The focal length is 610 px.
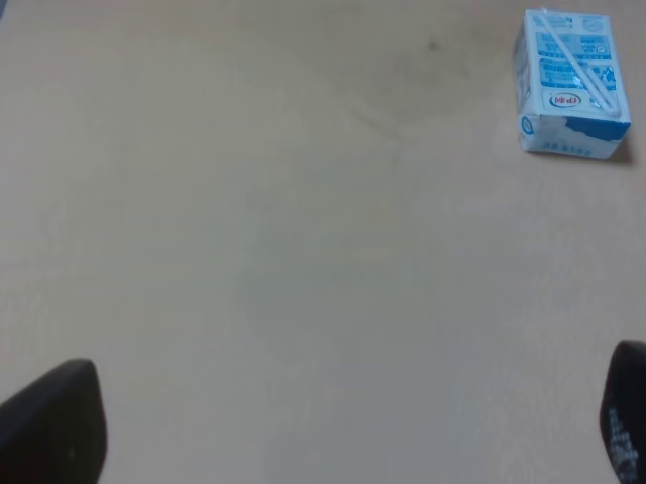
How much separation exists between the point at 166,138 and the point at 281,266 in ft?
0.457

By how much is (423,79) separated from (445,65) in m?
0.025

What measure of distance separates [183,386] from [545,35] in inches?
13.65

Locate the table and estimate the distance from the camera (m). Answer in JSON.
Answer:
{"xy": [251, 251], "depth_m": 0.403}

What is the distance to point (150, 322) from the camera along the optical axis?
37.6 cm

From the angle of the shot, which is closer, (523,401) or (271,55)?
(523,401)

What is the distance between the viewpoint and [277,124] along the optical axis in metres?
0.461

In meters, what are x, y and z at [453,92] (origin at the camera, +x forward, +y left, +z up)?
(0.478, -0.102, 0.114)

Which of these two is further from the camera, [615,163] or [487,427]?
[615,163]

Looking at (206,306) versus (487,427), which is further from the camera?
(206,306)

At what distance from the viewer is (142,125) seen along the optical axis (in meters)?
0.460

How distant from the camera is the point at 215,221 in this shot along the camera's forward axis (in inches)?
16.35

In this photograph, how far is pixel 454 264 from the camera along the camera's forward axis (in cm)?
39.7

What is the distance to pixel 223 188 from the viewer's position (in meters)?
0.430

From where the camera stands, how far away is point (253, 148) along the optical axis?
449 millimetres

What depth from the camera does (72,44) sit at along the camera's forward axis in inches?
19.92

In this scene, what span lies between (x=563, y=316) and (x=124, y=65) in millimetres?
376

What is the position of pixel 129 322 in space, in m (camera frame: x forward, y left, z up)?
(0.377, 0.117, -0.051)
